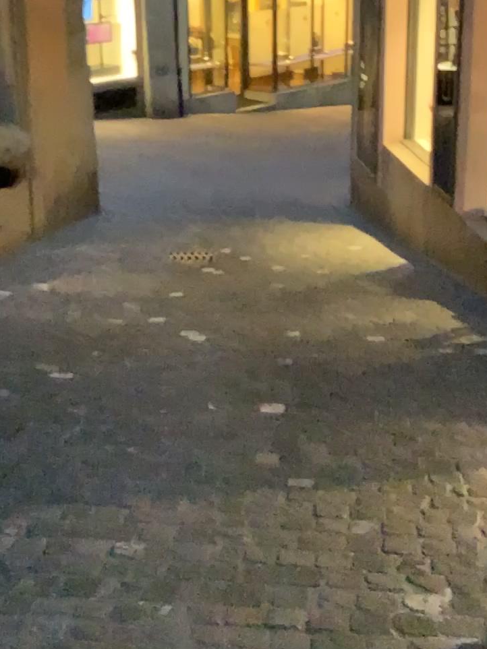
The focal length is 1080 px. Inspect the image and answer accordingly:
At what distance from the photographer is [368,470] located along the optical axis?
367cm

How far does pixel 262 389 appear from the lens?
455cm

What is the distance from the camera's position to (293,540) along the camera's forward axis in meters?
3.14

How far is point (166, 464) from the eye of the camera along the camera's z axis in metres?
3.73
